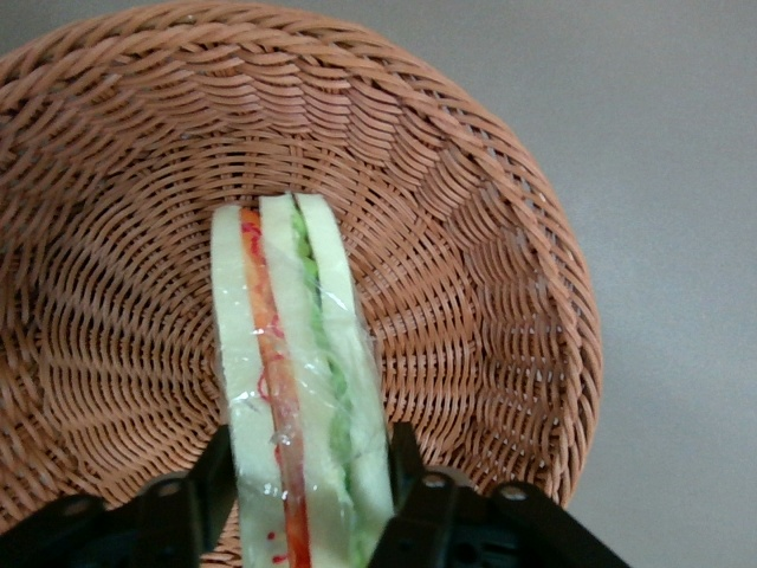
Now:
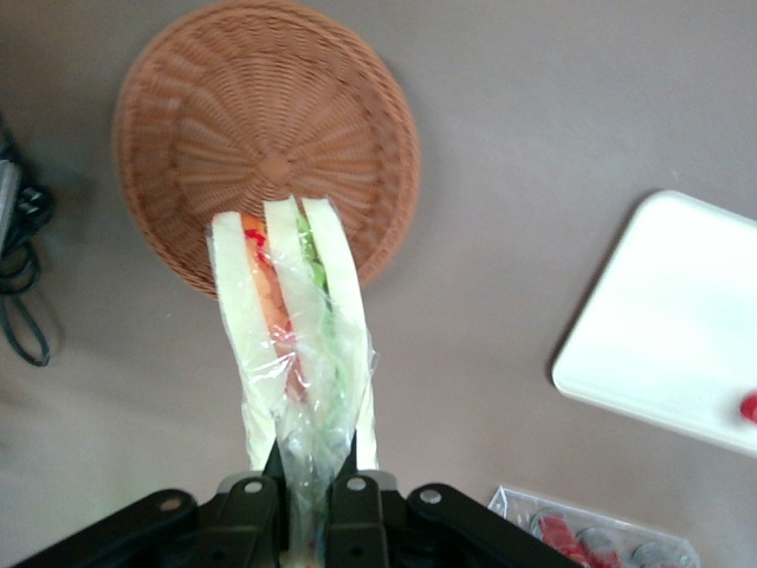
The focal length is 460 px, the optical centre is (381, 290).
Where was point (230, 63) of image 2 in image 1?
[202, 142]
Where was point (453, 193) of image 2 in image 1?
[596, 448]
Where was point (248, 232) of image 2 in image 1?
moved
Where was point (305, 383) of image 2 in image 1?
moved
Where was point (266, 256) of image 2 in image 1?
moved
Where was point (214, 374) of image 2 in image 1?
out of view
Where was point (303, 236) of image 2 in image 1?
moved
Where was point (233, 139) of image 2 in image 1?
[179, 296]
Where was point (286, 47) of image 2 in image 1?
[336, 134]
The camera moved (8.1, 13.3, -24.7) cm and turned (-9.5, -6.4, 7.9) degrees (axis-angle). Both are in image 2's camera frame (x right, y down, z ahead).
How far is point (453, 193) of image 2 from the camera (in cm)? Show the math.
In image 1: (596, 448)
Lens distortion: small
With the camera's turn undone = (596, 448) rotated by (9.5, 6.4, -7.9) degrees = (668, 339)
Disparity in x = 668 - 453 = 215 px
Pixels from centre = 668 - 381 = 287 px
Depth = (focal length · move right - pixels from centre · move ahead) / disparity = (460 · 8.1 - 287 · (-24.7)) / 215 = (3726 - (-7088.9)) / 215 = 10814.9 / 215 = 50.3 cm
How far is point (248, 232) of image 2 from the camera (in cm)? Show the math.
In image 1: it moved, so can't triangulate
Estimated depth ≈ 17.9 cm
